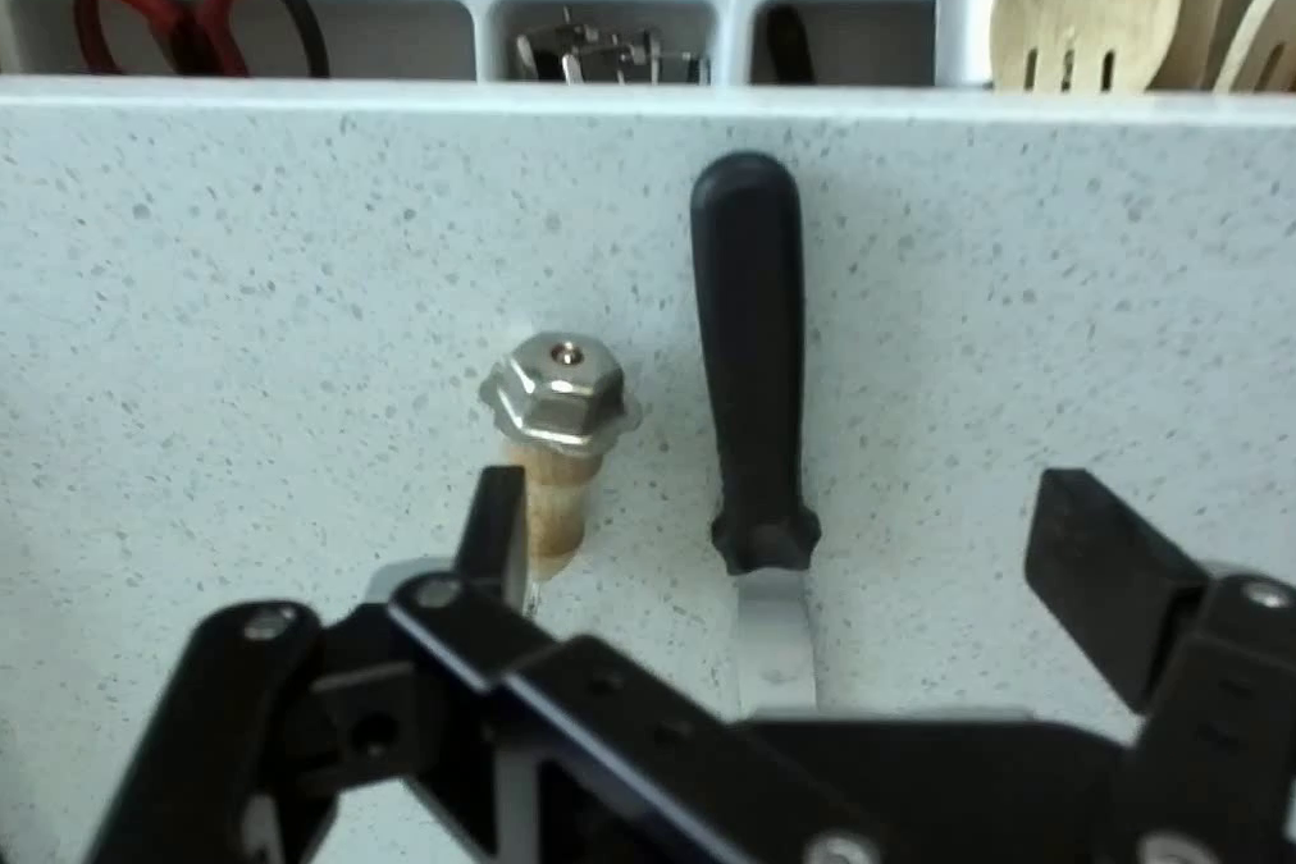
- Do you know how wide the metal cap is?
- 1.4 in
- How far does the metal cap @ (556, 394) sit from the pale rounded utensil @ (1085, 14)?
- 8.9 in
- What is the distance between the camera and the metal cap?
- 10.0 in
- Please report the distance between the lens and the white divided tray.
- 14.0 in
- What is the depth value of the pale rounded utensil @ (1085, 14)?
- 12.5 in
